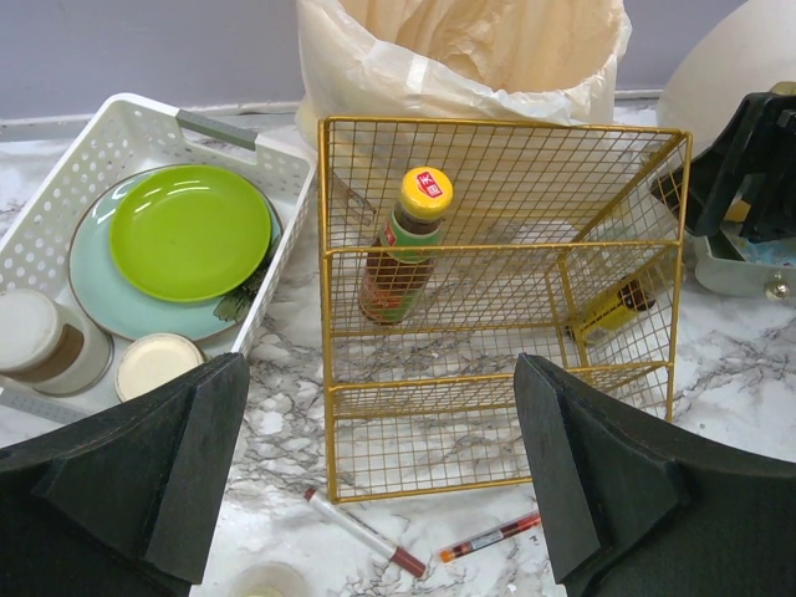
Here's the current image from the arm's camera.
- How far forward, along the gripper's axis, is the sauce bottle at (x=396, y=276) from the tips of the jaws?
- That'd be 154 millimetres.
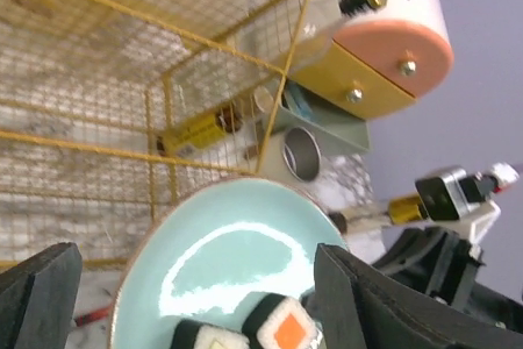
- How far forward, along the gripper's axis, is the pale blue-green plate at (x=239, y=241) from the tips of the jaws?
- That'd be 95 millimetres.
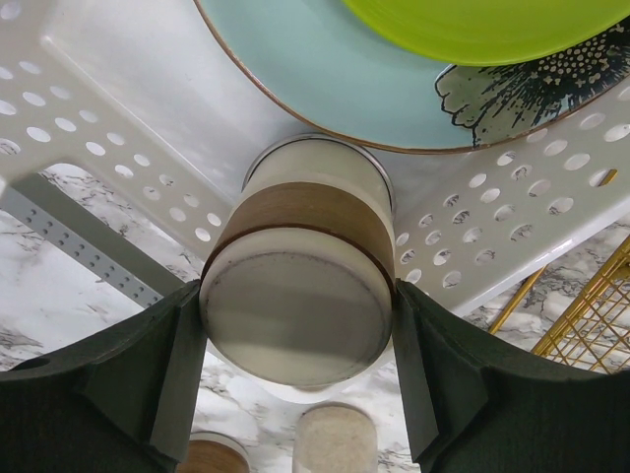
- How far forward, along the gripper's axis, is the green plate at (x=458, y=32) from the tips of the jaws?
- That'd be 70 millimetres.
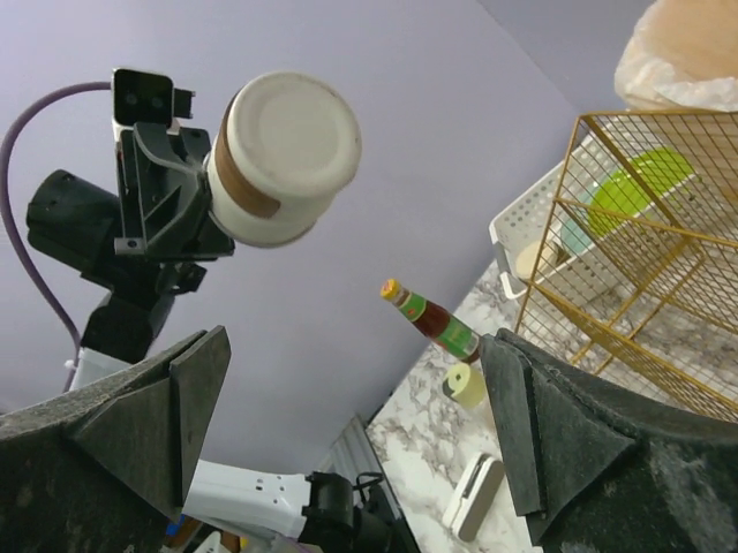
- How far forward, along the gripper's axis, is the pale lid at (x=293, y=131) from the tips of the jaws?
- That'd be 110 millimetres.
